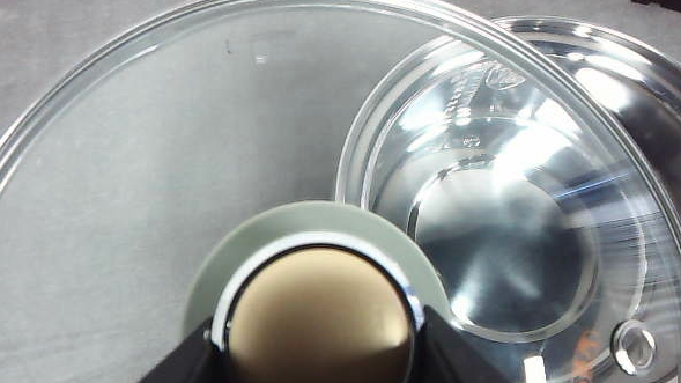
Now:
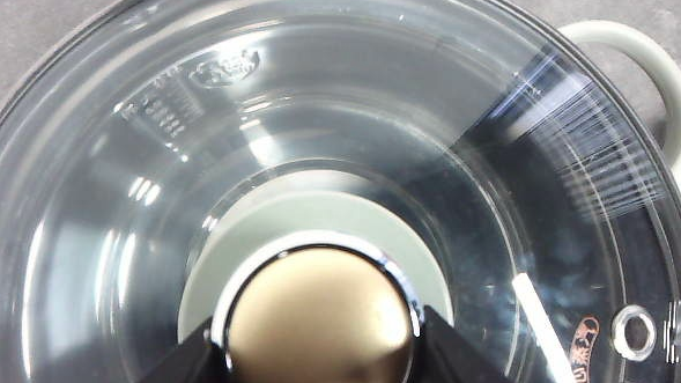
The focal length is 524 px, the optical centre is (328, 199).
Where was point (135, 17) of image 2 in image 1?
[501, 22]
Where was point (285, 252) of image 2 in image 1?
moved
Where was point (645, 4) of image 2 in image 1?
out of view
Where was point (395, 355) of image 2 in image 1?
moved
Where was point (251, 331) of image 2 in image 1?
moved
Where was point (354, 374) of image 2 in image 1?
moved
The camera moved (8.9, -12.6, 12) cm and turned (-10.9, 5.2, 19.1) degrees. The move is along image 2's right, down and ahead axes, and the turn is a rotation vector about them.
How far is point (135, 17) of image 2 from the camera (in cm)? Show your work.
Same point in image 1: (501, 22)
Lens distortion: small
Without the rotation = (501, 22) rotated by (10.9, -5.2, -19.1) degrees = (375, -136)
Disparity in x = 375 - 135 = 240 px
Pixels from centre = 375 - 328 = 47 px
Depth = (focal length × move right - pixels from centre × move ahead) / disparity = (524 × 8.9 - 47 × 12) / 240 = (4663.6 - 564) / 240 = 4099.6 / 240 = 17.1 cm
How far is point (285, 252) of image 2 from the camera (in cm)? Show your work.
Same point in image 1: it moved, so can't triangulate
Depth by eye ≈ 11.3 cm
